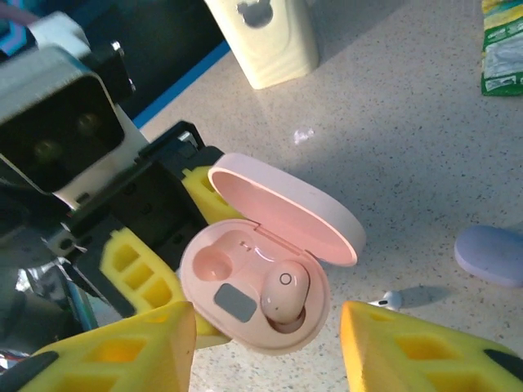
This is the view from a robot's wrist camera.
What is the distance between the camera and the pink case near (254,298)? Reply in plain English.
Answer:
From the lens, the pink case near (254,298) is about 113 millimeters away.
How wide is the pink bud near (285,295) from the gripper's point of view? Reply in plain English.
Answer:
To grasp the pink bud near (285,295), the gripper must open about 15 millimeters.
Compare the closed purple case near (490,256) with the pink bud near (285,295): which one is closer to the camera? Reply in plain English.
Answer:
Looking at the closed purple case near (490,256) and the pink bud near (285,295), the camera sits closer to the pink bud.
